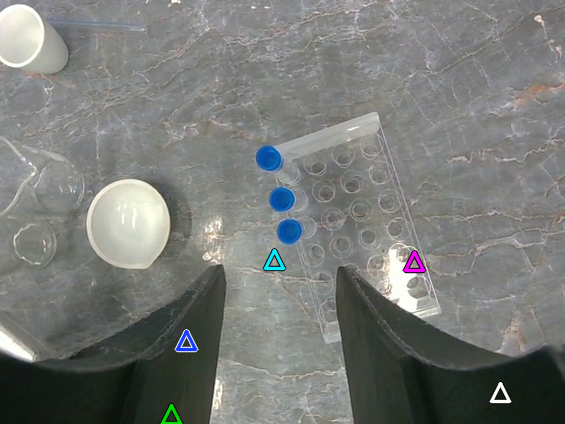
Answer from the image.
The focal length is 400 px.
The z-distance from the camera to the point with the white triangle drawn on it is 4 cm.
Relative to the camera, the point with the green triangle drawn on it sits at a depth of 8 cm.
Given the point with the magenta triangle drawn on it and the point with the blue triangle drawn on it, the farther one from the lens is the point with the magenta triangle drawn on it.
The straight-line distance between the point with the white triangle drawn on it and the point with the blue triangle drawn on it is 6 cm.
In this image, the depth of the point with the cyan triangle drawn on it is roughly 29 cm.
